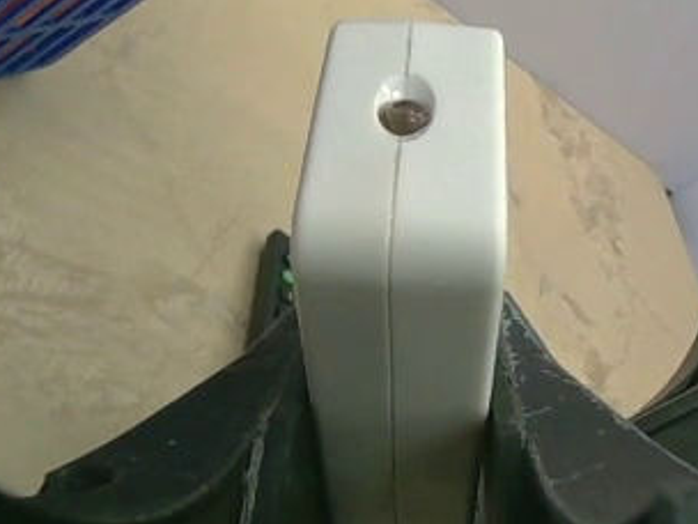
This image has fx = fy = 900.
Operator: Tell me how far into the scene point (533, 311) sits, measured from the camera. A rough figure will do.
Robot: 60 centimetres
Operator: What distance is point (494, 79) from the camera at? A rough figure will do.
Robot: 9 centimetres
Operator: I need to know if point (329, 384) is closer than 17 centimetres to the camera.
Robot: Yep
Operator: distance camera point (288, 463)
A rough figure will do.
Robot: 9 centimetres
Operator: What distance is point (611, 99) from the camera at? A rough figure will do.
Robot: 85 centimetres
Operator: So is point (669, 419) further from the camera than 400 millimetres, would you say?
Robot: Nope
